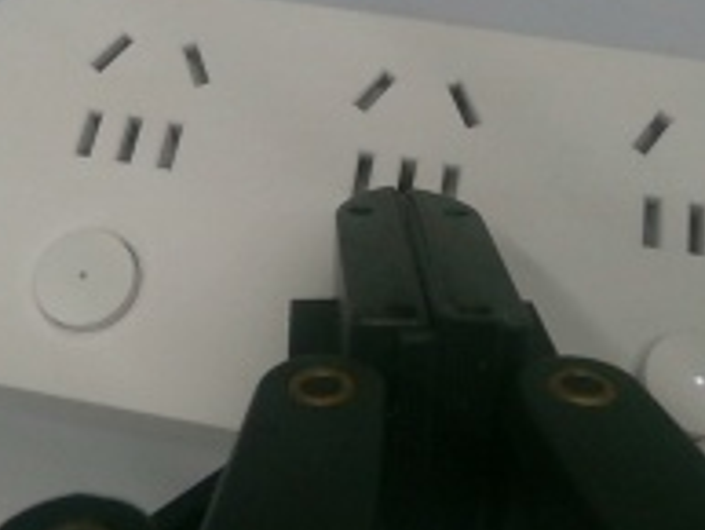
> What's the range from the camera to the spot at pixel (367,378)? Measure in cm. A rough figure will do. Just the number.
7
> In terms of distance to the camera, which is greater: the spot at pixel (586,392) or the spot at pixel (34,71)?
spot at pixel (34,71)
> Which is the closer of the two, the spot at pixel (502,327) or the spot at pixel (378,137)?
spot at pixel (502,327)
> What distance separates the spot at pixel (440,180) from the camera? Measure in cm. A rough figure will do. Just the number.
12
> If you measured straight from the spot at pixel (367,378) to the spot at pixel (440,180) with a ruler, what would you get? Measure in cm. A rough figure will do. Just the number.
5
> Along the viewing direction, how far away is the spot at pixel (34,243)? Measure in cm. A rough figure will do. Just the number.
11
